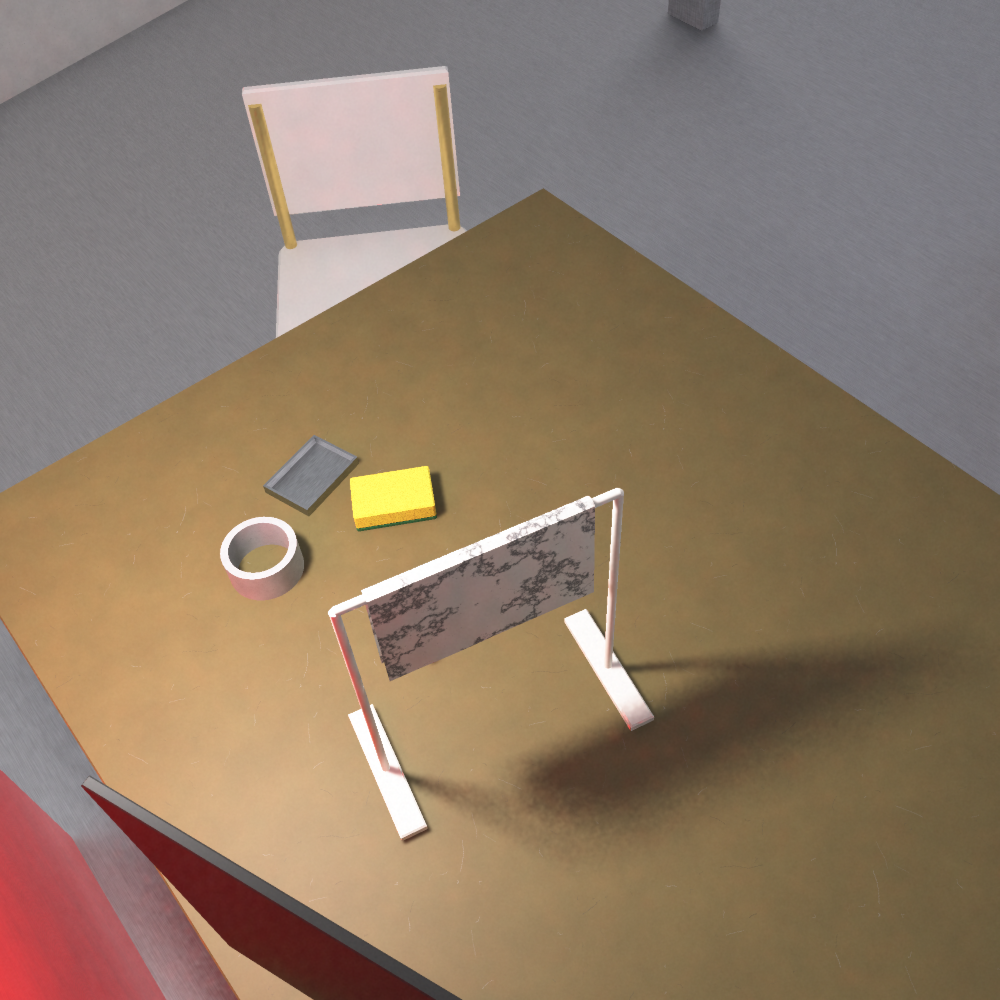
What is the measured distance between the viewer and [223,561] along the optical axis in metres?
1.294

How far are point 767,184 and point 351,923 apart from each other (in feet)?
9.001

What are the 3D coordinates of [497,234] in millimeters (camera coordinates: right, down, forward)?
(-4, -437, 1728)

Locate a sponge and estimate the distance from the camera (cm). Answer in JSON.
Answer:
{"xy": [392, 498], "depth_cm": 136.2}

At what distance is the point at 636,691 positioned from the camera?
3.929 ft

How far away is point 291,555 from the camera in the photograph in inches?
50.94

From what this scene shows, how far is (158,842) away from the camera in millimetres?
665

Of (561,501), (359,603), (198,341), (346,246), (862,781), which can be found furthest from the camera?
(198,341)

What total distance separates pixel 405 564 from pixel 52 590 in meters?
0.451

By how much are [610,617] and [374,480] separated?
0.410 m

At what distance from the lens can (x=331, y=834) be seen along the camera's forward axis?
112.6cm

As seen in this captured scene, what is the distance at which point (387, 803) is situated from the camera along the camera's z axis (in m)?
1.132

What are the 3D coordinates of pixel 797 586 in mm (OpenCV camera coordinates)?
(364, 106, 1286)

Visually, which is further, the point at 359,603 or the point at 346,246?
the point at 346,246

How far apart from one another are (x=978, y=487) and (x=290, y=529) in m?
0.887

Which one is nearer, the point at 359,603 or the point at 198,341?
the point at 359,603

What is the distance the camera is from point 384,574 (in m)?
1.328

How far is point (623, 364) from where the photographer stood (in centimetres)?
153.2
